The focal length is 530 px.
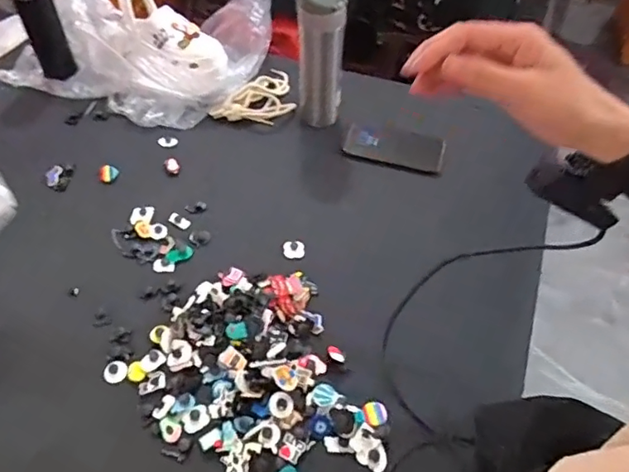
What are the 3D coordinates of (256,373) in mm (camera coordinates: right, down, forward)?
(-65, 149, 595)

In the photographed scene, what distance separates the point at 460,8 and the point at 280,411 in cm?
130.7

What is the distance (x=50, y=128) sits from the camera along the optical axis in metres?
0.815

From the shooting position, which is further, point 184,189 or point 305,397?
point 184,189

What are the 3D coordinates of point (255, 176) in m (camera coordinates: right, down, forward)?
(-0.089, -0.088, 0.772)

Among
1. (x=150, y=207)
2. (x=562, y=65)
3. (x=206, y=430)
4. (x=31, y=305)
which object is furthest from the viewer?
(x=150, y=207)

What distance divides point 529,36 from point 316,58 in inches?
17.39

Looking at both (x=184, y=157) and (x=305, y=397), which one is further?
(x=184, y=157)

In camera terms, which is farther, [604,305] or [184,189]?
[604,305]

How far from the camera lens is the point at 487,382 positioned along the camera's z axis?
59.7cm

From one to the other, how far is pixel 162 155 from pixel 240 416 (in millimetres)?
408

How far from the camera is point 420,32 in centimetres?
160.7

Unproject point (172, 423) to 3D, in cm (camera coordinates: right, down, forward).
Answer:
(-15.0, 19.4, 56.5)

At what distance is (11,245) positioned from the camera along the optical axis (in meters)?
0.679

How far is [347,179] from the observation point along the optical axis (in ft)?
2.590

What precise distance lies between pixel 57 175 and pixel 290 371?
461mm

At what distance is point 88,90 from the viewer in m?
0.864

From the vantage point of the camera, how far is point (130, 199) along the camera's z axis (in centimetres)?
74.2

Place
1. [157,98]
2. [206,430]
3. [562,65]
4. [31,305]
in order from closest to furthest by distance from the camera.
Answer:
[562,65] → [206,430] → [31,305] → [157,98]

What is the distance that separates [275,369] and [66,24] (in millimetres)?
748

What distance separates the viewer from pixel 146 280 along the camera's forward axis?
670mm

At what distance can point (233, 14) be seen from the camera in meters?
0.938

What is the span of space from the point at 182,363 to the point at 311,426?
0.516 feet
